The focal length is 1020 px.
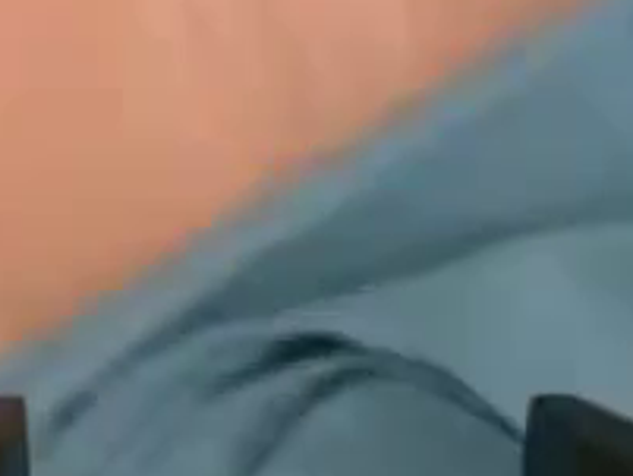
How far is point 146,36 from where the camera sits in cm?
18.5

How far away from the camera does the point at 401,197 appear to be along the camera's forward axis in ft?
0.600

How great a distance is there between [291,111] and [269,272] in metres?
0.029

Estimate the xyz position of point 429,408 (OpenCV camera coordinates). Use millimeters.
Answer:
(19, 30, 183)

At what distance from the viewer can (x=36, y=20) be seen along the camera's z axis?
185mm

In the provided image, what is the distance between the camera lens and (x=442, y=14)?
0.598 feet

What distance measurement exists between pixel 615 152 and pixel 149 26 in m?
0.084

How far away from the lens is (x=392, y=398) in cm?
18.3

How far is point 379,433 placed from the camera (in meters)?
0.184

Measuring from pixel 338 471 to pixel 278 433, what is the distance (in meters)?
0.013

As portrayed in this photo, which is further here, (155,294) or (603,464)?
(155,294)

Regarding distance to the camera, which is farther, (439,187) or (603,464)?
(439,187)

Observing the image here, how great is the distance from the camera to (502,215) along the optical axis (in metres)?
0.182

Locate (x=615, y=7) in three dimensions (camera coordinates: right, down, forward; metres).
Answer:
(0.049, -0.039, 0.181)

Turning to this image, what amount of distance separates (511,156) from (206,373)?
0.066 metres

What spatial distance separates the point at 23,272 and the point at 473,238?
82mm

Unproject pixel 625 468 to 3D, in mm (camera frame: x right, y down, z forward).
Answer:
(26, 20, 90)

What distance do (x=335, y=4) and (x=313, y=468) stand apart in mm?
83

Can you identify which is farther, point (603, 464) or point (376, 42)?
point (376, 42)

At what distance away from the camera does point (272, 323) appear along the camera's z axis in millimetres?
184

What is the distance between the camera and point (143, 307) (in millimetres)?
184
